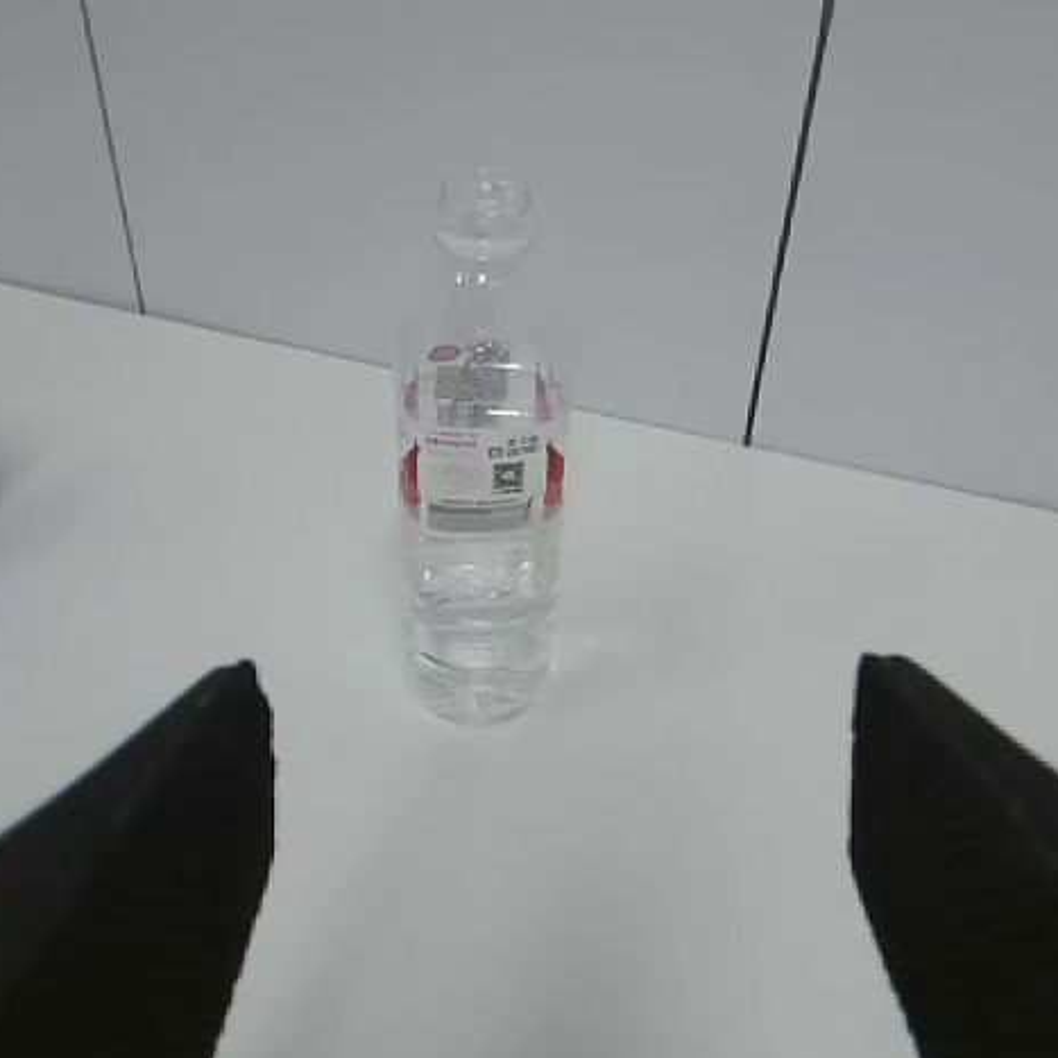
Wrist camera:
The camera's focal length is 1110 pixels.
check: width of the bottle at column 483, row 510 < 4 inches? (yes/no)
Yes
what depth is the bottle at column 483, row 510 at
Use inches. Round it. Spell it out.
Fifteen inches
